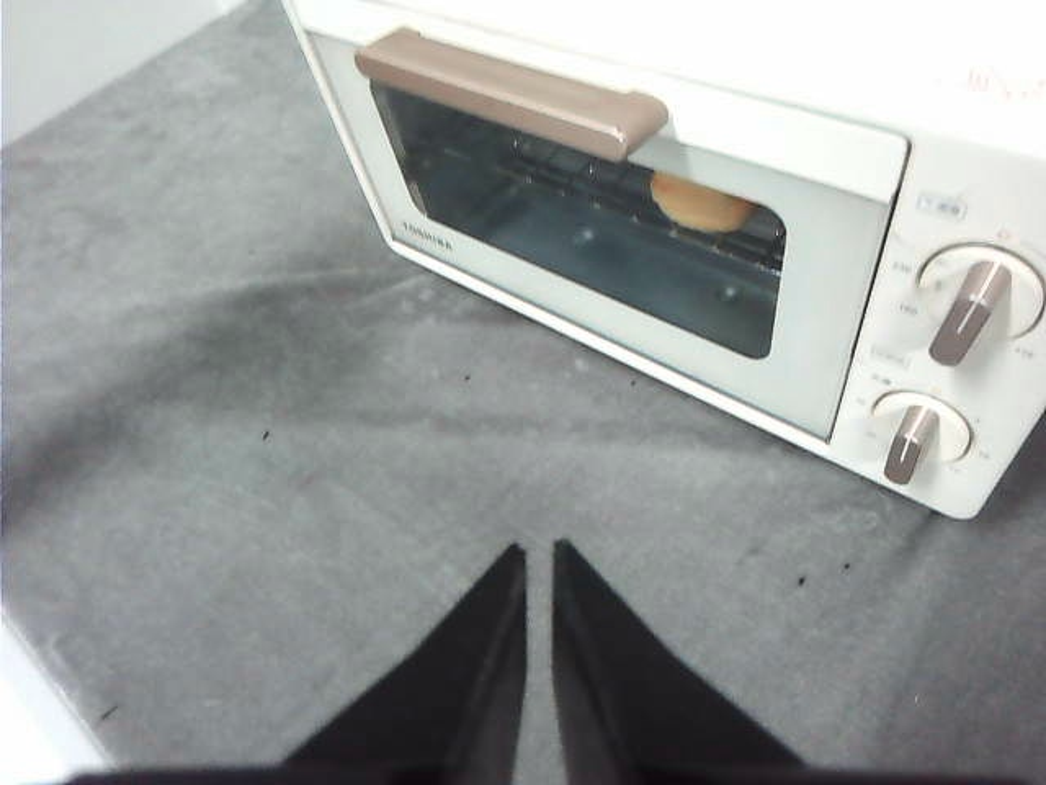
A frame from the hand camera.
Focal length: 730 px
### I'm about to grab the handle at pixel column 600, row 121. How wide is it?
Roughly 2.3 centimeters

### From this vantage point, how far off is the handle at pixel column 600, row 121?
Roughly 24.9 centimeters

